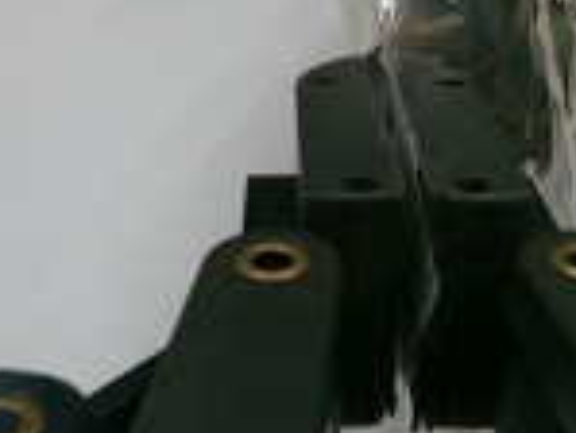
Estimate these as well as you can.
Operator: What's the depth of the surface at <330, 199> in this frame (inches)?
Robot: 3.3 in
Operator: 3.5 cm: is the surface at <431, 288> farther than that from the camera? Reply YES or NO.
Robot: YES
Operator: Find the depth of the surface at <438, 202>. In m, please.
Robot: 0.082 m
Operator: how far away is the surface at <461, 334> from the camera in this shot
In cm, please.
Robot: 8.7 cm
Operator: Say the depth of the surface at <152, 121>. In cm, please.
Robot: 36.3 cm
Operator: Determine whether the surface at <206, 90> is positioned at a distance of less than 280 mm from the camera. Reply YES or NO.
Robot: NO
